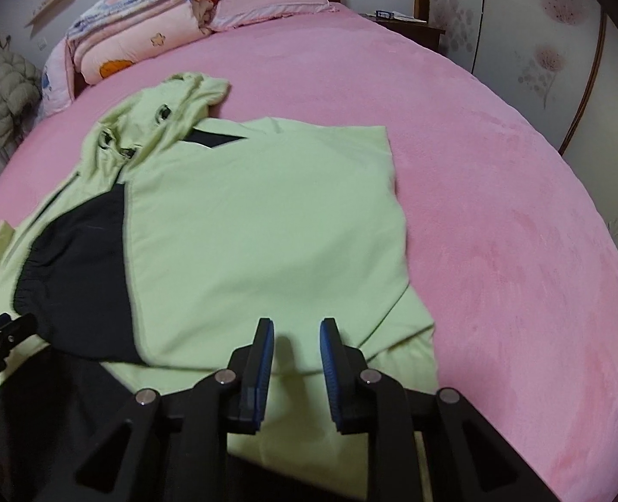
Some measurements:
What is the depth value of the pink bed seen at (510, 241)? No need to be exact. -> 16 cm
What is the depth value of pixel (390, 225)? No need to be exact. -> 15 cm
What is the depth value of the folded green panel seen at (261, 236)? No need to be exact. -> 17 cm
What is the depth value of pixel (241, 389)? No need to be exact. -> 7 cm
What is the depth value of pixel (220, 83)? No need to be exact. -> 34 cm
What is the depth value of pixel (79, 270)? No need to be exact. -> 17 cm
